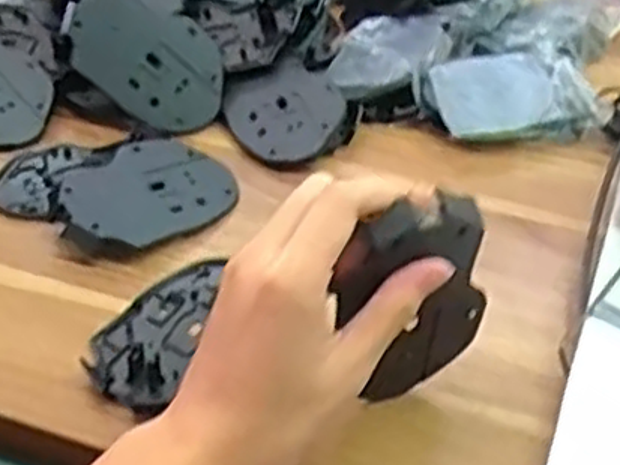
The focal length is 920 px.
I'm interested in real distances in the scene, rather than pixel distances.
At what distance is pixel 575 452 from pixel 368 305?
0.373ft

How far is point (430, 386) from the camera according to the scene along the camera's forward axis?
453 millimetres

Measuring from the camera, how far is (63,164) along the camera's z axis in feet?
1.95

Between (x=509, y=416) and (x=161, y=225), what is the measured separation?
22.5 cm

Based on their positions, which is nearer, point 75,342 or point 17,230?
point 75,342

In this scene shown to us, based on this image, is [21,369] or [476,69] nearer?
[21,369]

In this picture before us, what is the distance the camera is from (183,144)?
596 mm

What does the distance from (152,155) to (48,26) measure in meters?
0.18

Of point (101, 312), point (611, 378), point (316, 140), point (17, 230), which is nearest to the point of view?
point (611, 378)

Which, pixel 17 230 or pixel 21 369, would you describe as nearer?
pixel 21 369

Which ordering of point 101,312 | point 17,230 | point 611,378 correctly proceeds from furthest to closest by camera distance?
point 17,230 > point 101,312 > point 611,378

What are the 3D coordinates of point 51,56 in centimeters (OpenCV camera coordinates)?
(-18.4, -12.5, 65.2)

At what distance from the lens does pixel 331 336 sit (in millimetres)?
364

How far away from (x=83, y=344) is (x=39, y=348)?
2.2 centimetres

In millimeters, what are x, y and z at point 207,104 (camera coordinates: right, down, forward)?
(-71, -89, 639)

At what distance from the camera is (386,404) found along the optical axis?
0.45 metres

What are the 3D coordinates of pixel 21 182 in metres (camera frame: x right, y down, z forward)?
(-0.179, -0.031, 0.567)

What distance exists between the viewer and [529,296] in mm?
503

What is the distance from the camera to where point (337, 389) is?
1.203 ft

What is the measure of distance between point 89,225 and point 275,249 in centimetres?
18.6

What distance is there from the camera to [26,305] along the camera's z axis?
0.48m

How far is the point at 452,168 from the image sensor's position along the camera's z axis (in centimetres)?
62.2

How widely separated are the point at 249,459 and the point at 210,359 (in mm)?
43
